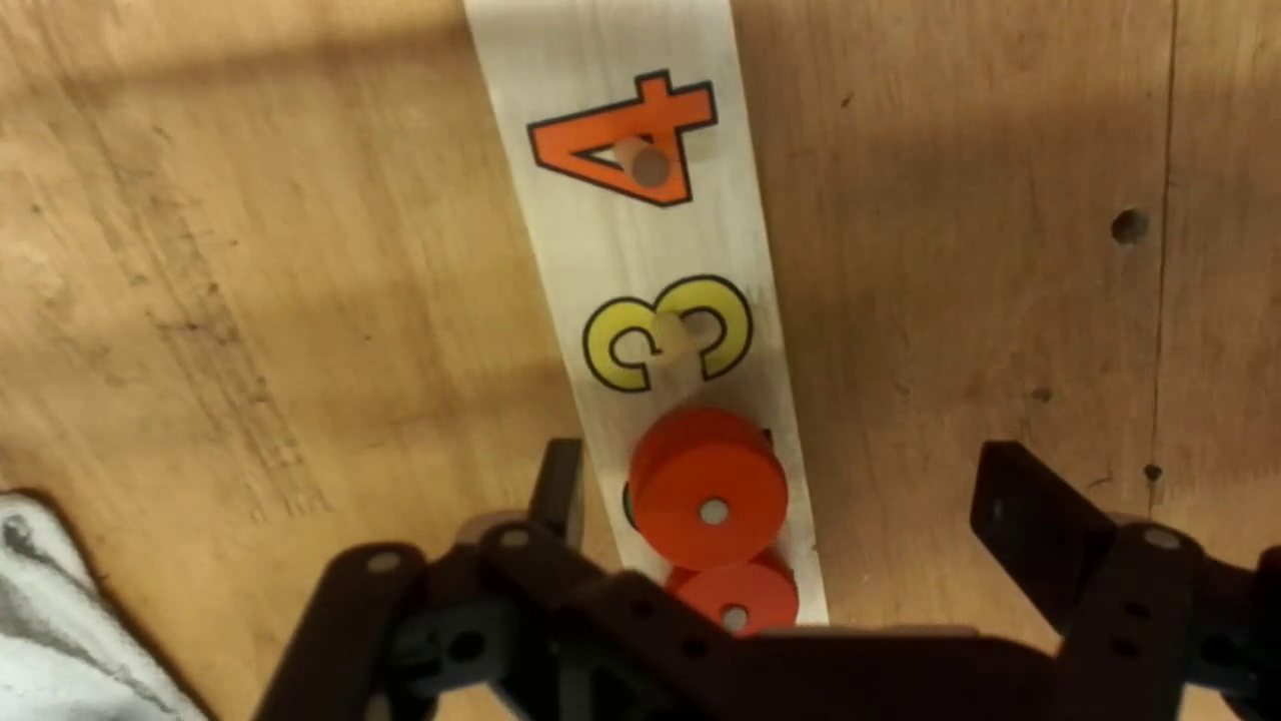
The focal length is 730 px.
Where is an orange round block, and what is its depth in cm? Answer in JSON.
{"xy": [709, 484], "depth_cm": 16.9}
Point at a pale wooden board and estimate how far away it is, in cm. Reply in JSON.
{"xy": [562, 48], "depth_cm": 15.5}
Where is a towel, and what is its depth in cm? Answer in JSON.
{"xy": [82, 674], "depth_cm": 19.8}
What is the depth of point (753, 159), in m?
0.165
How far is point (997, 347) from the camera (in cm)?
19.8
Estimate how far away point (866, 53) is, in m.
0.169
